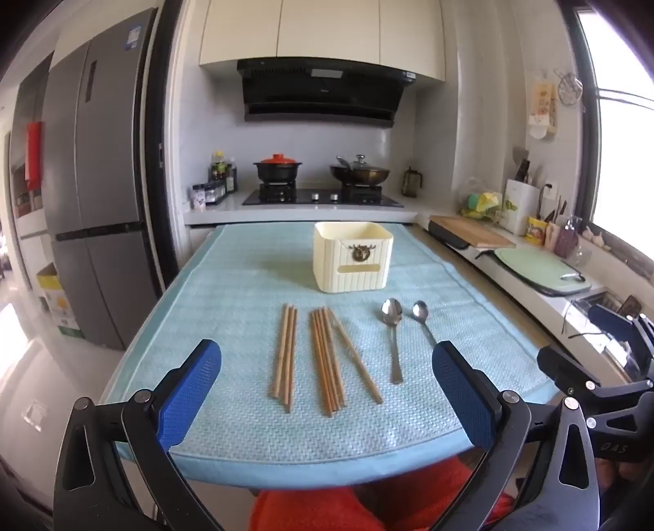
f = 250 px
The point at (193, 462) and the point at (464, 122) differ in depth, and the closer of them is the point at (193, 462).
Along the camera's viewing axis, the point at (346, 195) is 1.28 meters out.
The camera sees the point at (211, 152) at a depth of 1.26 meters.
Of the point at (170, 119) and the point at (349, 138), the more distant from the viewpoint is the point at (349, 138).
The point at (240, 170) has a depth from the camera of 1.42 meters.
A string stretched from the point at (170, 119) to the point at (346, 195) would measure 0.93 meters.
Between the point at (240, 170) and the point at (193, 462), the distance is 1.53 meters.
